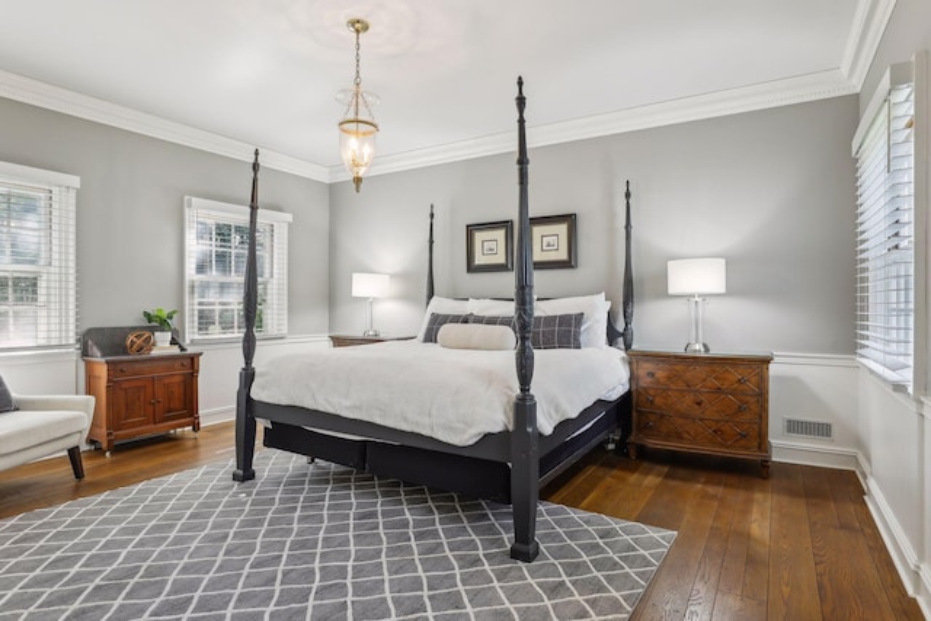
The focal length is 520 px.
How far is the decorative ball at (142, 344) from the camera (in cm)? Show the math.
Edge pixels: (125, 342), (155, 342)
Real size ≈ 24.6 cm
Size in the image = 155 - 125 = 30 px
Depth = focal length * real size / size in the image = 520 * 24.6 / 30 = 426.4 cm
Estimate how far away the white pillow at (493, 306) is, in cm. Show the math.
Edge pixels: (468, 307), (514, 308)
Real size ≈ 40.9 cm
Size in the image = sqrt((514 - 468)^2 + (308 - 307)^2) = 46 px
Depth = focal length * real size / size in the image = 520 * 40.9 / 46 = 462.3 cm
